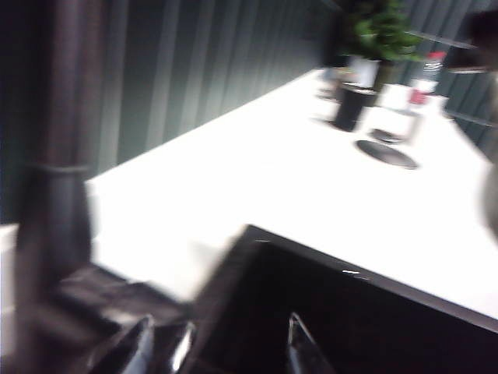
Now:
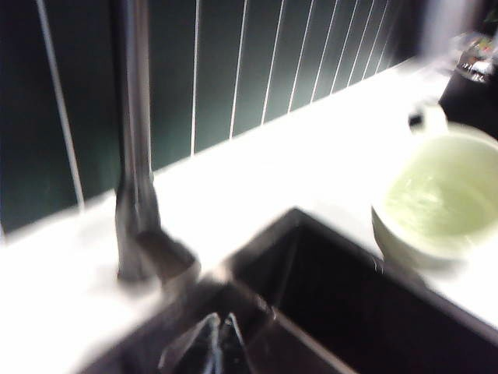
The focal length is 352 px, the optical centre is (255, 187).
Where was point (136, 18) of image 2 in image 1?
out of view
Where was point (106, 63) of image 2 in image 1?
out of view
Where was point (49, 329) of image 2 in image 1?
out of view
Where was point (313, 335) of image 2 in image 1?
out of view
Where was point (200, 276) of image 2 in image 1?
hidden
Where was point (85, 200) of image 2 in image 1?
out of view
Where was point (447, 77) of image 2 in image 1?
[321, 101]
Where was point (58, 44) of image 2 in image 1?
out of view
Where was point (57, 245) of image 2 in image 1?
out of view
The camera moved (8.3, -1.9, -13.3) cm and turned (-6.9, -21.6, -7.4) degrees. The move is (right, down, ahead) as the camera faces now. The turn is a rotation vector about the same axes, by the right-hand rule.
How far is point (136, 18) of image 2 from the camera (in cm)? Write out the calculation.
Match in image 1: out of view, so can't triangulate
Depth by eye: about 22.8 cm
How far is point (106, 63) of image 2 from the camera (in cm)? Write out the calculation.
Match in image 1: out of view, so can't triangulate
Depth by eye: about 31.4 cm
